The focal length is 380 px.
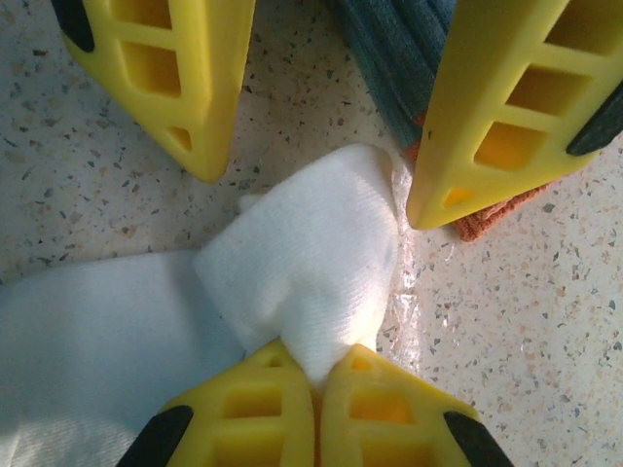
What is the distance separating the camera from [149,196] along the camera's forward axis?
0.12 meters

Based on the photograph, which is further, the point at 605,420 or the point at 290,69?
the point at 605,420

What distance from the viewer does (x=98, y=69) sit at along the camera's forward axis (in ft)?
0.23

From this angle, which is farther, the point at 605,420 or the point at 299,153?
the point at 605,420

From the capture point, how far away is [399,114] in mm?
125

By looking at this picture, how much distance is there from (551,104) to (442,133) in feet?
0.07

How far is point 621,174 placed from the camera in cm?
15.0

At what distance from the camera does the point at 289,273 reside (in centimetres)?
8.1

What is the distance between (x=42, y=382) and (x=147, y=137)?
7.5 cm

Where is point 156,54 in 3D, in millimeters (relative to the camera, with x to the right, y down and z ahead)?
(-31, -36, 75)

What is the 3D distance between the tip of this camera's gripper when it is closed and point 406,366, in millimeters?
51

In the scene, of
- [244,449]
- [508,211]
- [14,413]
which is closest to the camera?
[244,449]

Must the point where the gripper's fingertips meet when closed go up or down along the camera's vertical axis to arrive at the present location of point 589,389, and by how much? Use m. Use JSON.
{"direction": "down", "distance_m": 0.027}

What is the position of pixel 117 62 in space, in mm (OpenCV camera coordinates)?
(-36, -31, 69)

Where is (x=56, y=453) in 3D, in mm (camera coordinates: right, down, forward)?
(-70, 60, 103)

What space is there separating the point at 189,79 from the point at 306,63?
0.214ft

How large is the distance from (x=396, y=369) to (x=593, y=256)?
117mm

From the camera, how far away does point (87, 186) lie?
11.1 cm

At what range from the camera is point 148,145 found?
11.5 cm

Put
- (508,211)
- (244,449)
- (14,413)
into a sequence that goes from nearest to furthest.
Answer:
(244,449) → (14,413) → (508,211)

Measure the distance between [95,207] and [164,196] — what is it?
0.065 ft

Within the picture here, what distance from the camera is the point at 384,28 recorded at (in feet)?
0.39

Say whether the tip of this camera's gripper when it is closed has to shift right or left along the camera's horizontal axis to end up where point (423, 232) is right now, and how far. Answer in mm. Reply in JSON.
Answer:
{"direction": "right", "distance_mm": 38}

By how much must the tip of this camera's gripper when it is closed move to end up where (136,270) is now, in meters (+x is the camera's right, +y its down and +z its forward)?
(-0.053, -0.023, 0.018)

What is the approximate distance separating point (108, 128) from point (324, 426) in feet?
0.34

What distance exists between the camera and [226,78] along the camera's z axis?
83 mm
